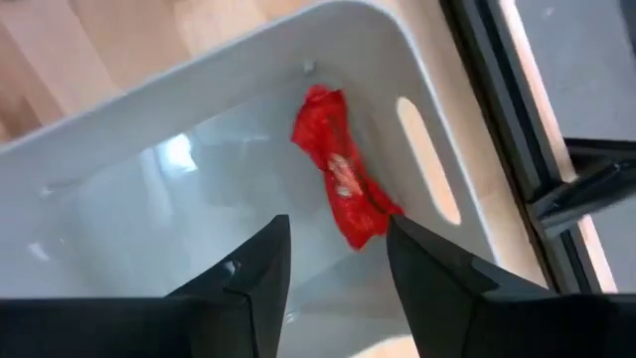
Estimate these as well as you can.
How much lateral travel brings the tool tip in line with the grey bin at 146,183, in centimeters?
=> It's 10.5 cm to the left.
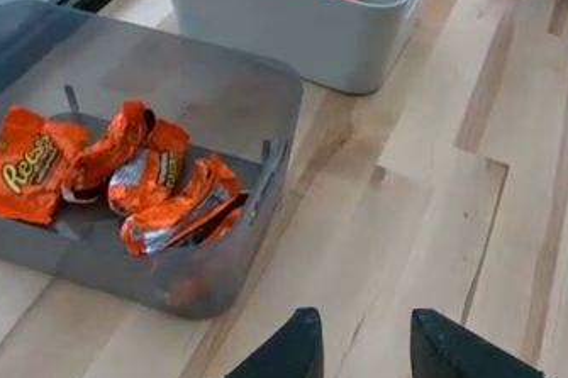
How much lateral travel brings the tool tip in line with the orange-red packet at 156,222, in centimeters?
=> It's 10.1 cm to the left.
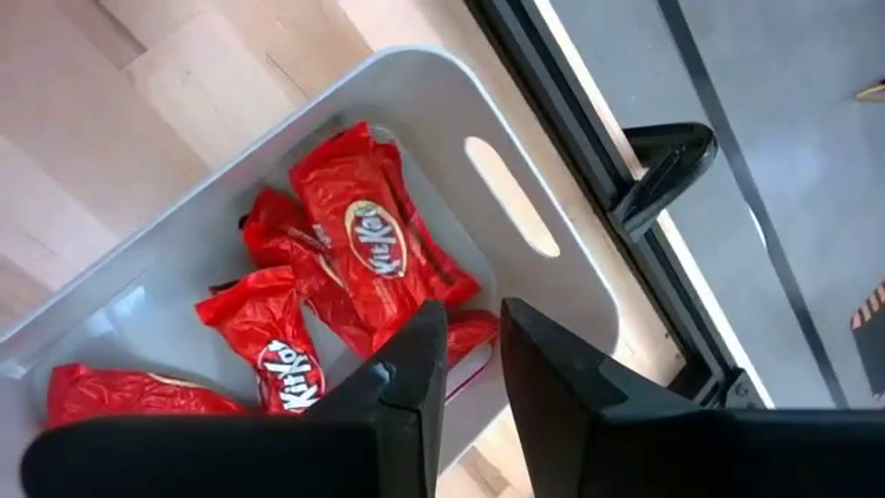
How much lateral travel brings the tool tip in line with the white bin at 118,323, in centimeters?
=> It's 13.6 cm to the left.
